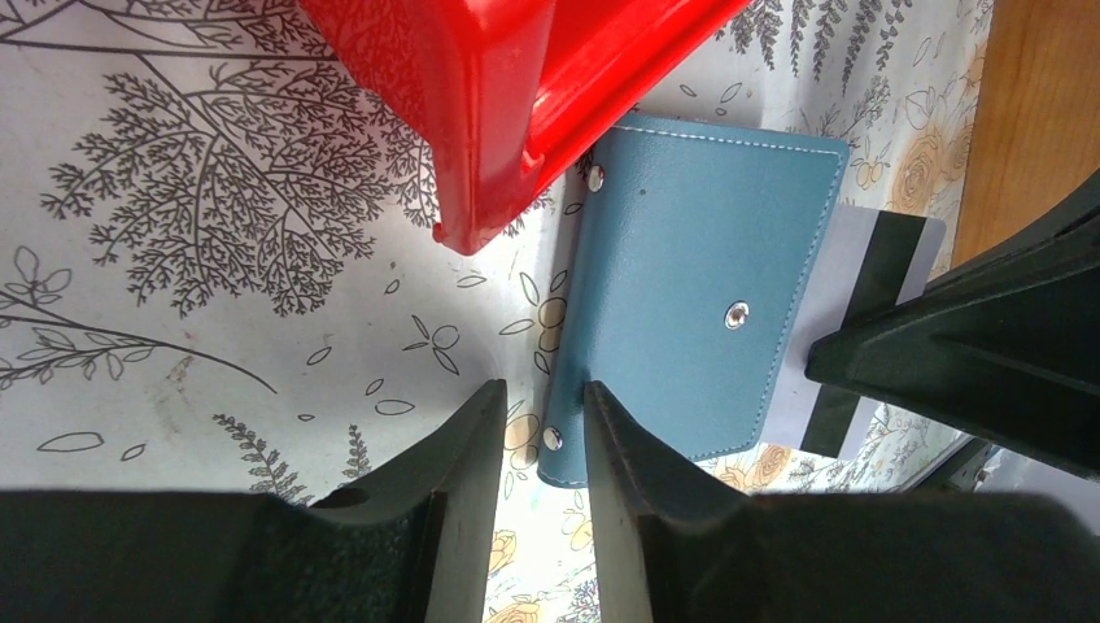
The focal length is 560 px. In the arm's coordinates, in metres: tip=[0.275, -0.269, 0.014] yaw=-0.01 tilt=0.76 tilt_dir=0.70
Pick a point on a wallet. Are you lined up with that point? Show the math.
Wallet: pixel (705, 217)
Spot straight below the gripper: (527, 374)
Gap right in the picture ~ 0.041 m
Gap up in the picture ~ 0.042 m
Picture right, in the arm's axes = (cos(yaw), sin(yaw)) = (cos(-0.01), sin(-0.01)) = (1.000, -0.010)
Picture up, in the arm's axes = (-sin(yaw), cos(yaw)) = (0.010, 1.000)
Move = gap right * picture right + gap up * picture up = 0.041 * (1.000, -0.010) + 0.042 * (0.010, 1.000) = (0.041, 0.042) m
Target = tip + move = (0.275, -0.269) + (0.041, 0.042) = (0.316, -0.227) m
Distance to move = sqrt(0.041**2 + 0.042**2) = 0.059 m
Lined up (within 0.02 m)? 0.059 >= 0.02, so no
